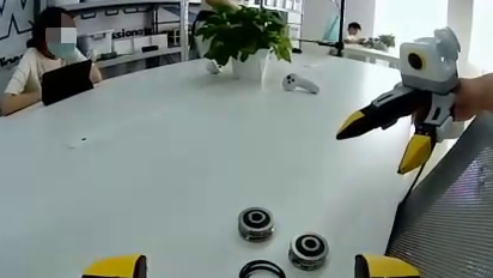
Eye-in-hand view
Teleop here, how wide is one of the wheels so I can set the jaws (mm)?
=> 41 millimetres
